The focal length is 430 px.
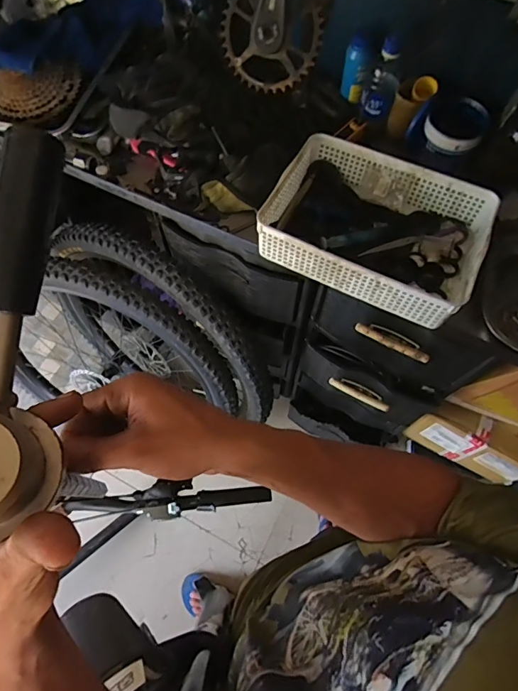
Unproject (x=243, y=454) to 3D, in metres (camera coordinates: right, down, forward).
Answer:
(-0.012, 0.080, 0.318)

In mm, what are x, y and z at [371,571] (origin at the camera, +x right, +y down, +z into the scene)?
(95, 191, 373)

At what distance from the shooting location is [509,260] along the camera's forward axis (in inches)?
28.92

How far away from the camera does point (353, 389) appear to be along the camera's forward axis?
0.975 meters

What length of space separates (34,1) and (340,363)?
39.10 inches

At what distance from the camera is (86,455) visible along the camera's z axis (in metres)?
0.296

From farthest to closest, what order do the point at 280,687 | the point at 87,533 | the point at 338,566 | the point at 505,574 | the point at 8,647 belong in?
the point at 87,533
the point at 338,566
the point at 280,687
the point at 505,574
the point at 8,647

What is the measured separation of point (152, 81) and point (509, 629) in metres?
0.864

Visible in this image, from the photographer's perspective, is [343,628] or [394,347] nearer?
[343,628]

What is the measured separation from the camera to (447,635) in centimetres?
23.2

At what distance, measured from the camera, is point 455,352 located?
2.493ft

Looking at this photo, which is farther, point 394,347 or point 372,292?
point 394,347

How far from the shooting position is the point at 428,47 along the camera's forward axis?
0.726 meters

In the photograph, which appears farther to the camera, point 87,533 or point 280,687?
point 87,533

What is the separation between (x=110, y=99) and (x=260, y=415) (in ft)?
2.457

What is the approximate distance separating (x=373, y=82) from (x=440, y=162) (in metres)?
0.189

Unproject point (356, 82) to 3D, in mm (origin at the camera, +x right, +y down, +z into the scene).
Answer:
(181, -488, 798)

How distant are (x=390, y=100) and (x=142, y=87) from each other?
448 mm

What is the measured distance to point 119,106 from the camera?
0.772m

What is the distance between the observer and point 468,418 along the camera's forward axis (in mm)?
1040

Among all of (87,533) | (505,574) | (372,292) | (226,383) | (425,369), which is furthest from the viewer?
(226,383)

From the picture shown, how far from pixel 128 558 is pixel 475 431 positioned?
3.393 ft

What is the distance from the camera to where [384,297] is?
0.651 metres
